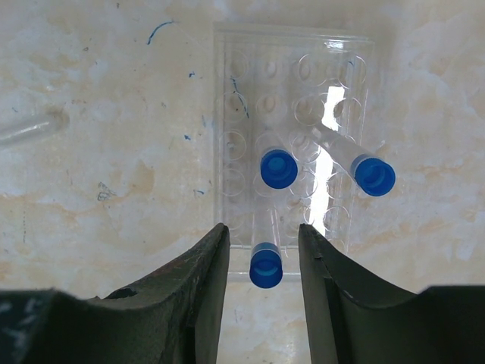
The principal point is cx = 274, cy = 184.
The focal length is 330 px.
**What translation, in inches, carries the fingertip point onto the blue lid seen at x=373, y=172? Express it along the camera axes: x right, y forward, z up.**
(1.6, -1.2, 1.0)

